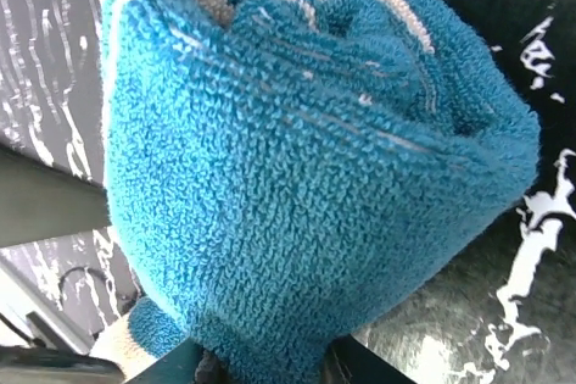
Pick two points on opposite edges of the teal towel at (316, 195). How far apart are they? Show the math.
Real size ≈ 8.2 cm
Endpoints: (108, 195), (520, 195)
Apparent size = 520 - 108 = 412 px
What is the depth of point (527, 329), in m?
0.13
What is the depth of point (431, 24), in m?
0.10
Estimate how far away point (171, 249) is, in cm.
9.7
